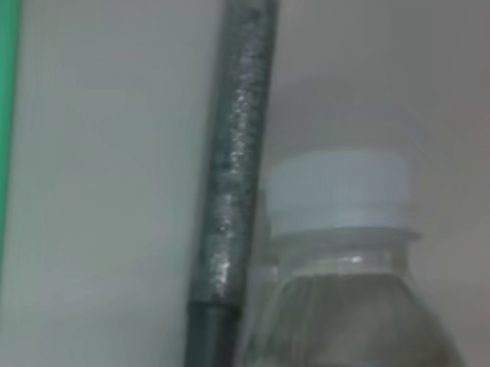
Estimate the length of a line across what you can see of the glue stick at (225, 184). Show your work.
Physical size ~ 1.4 cm
Endpoints: (204, 182), (258, 189)
Size in pixels = sqrt((258 - 204)**2 + (189 - 182)**2) = 54 px
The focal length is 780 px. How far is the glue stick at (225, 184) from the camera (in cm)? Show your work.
Distance from the camera = focal length * physical size / size in pixels = 780 * 1.4 / 54 = 20.2 cm
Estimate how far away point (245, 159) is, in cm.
20.3
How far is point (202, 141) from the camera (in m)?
0.208
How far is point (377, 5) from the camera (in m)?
0.214
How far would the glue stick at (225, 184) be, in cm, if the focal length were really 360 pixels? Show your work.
Distance from the camera = focal length * physical size / size in pixels = 360 * 1.4 / 54 = 9.3 cm
